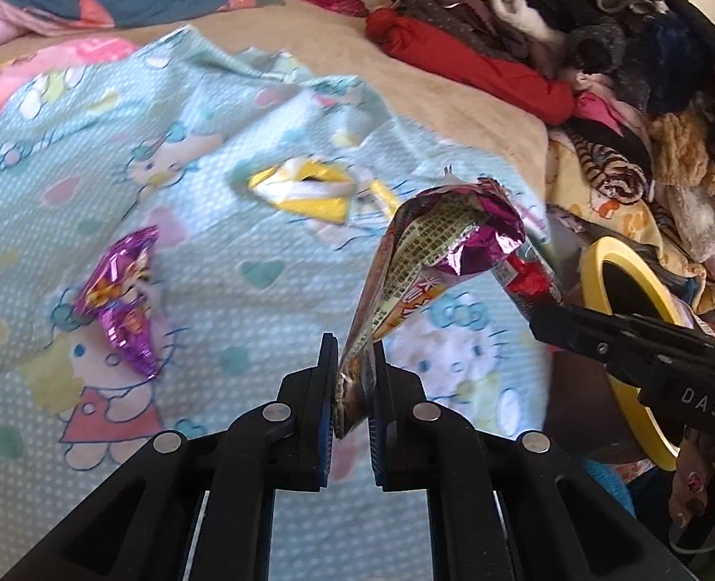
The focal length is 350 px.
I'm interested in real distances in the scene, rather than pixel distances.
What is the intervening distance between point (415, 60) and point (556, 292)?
0.671 meters

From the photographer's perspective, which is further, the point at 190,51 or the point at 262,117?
the point at 190,51

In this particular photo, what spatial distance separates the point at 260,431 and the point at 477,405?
6.35 inches

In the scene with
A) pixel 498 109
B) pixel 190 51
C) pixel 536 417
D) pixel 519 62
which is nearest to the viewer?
pixel 536 417

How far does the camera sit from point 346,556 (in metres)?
0.128

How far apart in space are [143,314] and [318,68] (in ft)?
1.596

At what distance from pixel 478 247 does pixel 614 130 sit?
3.078 feet

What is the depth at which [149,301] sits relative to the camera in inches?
6.44

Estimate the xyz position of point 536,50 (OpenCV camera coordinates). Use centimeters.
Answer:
(48.3, -61.6, 67.5)

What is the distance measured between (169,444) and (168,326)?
12.2cm

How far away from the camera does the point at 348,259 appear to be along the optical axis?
0.796 feet

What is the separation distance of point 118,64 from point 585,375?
0.509 meters

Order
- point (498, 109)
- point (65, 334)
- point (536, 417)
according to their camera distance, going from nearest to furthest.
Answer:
1. point (65, 334)
2. point (536, 417)
3. point (498, 109)

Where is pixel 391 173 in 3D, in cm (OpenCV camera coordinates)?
(3.1, -10.6, 30.6)

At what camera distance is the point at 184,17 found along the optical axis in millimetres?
511

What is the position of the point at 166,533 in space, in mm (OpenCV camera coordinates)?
(-34, 46, 46)

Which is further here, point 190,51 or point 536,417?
point 190,51

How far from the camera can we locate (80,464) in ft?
0.375

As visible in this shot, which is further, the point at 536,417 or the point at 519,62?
the point at 519,62

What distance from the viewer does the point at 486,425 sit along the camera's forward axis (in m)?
0.193

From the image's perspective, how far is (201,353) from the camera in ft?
0.560

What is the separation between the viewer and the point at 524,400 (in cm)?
22.0

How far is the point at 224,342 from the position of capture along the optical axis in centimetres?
17.7
